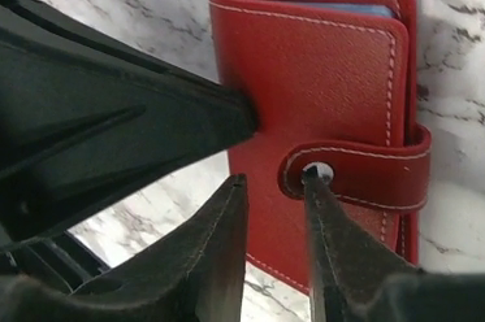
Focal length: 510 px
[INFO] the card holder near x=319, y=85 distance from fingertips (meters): 0.033
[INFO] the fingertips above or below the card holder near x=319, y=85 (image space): below
